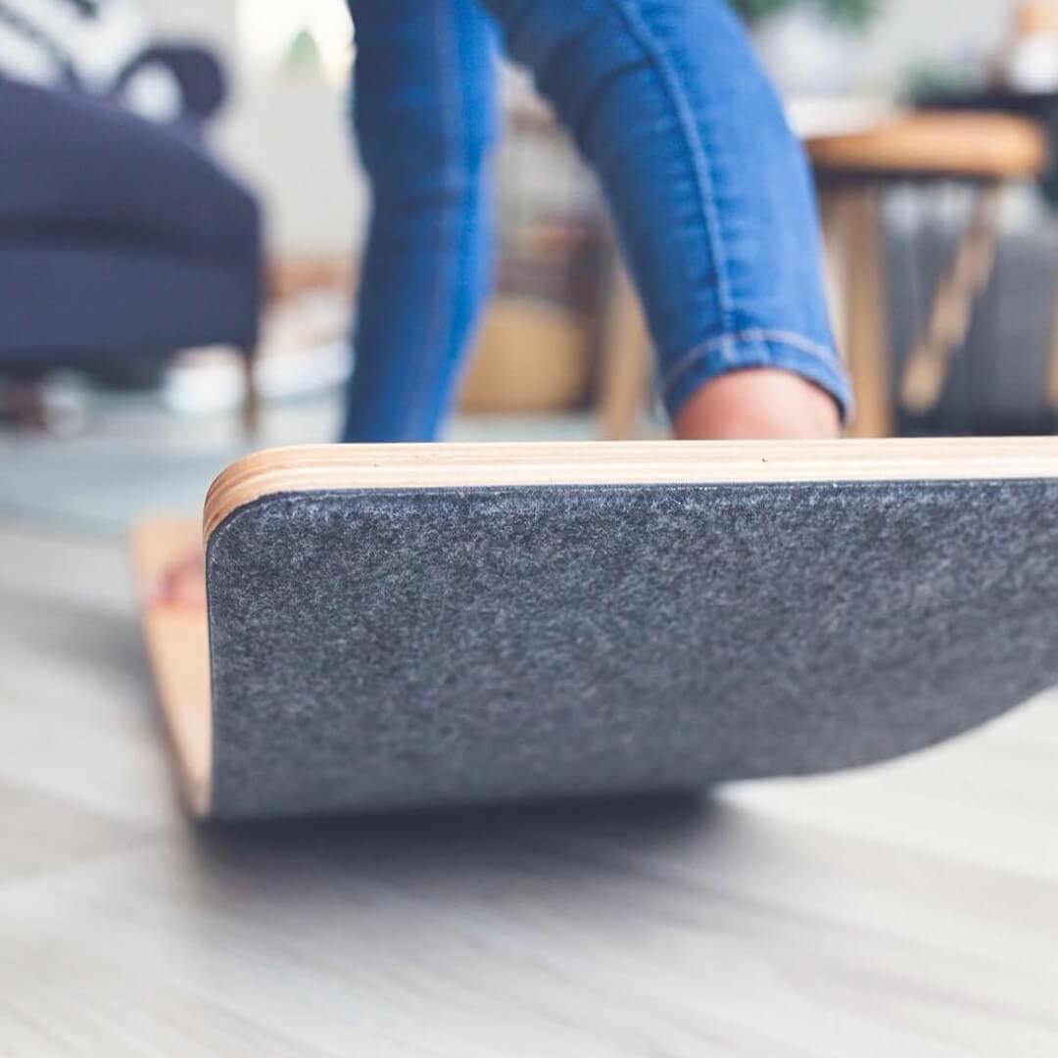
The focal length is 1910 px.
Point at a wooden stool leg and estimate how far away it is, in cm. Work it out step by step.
Location: (865, 312)
Opposite edges: (857, 186), (874, 436)
Apparent size = √((874 - 857)² + (436 - 186)²) = 251 px
True size ≈ 29.0 cm
Depth = focal length × true size / apparent size = 1910 × 29.0 / 251 = 220.7 cm
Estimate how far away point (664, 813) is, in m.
1.01
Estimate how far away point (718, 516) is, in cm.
73.6
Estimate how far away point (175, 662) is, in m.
1.15
